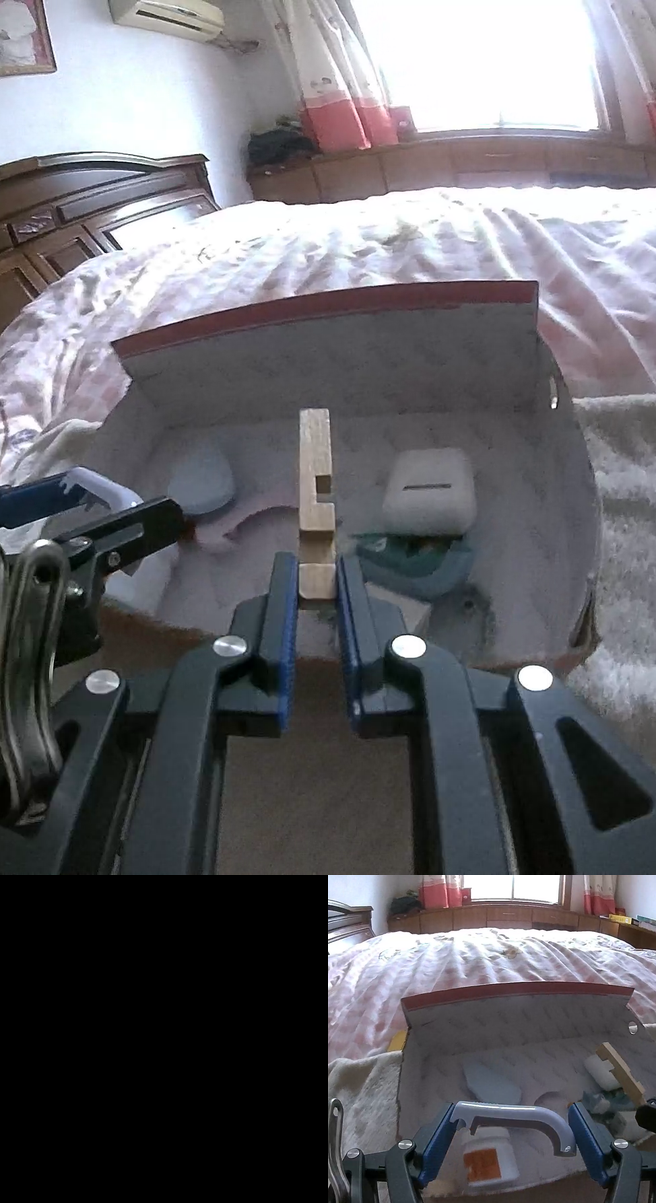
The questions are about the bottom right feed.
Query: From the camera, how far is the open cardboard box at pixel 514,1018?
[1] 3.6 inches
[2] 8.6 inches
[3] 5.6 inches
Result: 2
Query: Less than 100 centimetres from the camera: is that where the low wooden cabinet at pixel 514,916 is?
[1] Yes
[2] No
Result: 2
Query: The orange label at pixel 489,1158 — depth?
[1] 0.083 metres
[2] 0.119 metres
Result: 2
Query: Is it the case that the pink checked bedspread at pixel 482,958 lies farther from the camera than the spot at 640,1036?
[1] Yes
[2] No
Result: 1
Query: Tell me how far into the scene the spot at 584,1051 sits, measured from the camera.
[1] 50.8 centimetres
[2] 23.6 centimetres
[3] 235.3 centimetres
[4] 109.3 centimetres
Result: 2
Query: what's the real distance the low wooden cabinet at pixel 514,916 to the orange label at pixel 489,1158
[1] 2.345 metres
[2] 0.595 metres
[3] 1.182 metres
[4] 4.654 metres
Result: 1
